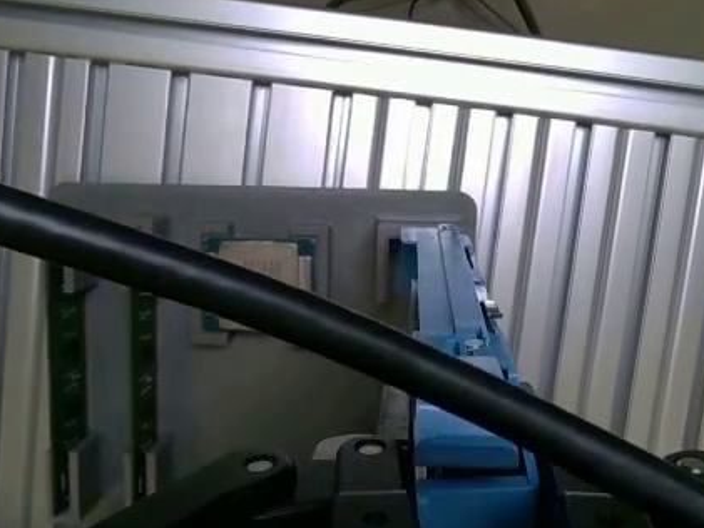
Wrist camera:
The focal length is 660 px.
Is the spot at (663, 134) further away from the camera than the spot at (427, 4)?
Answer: no
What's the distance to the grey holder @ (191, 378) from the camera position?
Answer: approx. 33.2 centimetres
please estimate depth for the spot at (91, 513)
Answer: approx. 33.6 centimetres
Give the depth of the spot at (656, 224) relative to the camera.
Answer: approx. 31.9 centimetres
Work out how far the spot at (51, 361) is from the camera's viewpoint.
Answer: approx. 30.5 centimetres
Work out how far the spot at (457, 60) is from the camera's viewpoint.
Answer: approx. 31.4 centimetres
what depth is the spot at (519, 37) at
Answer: approx. 31.0 centimetres
